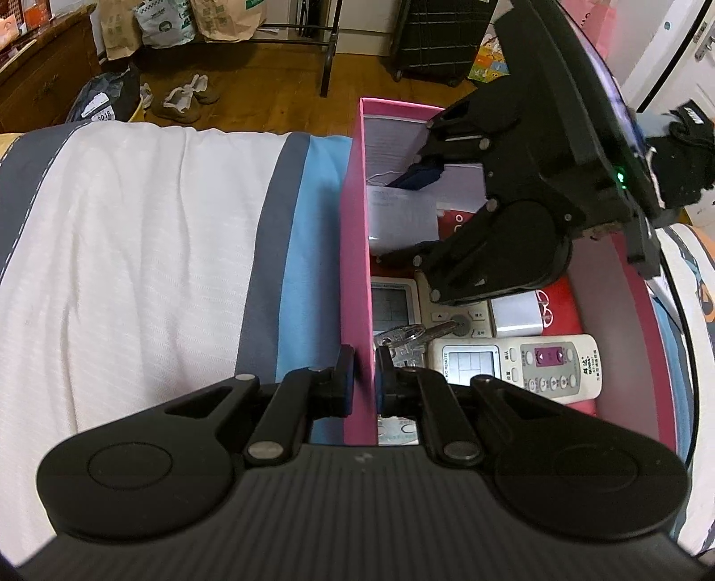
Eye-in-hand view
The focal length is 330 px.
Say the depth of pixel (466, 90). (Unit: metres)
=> 1.338 m
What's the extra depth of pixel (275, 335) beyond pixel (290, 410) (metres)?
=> 0.155 m
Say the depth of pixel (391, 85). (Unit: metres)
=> 1.216 m
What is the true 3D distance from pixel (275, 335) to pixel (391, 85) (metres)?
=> 1.301 m
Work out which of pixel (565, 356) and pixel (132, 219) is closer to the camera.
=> Pixel (565, 356)
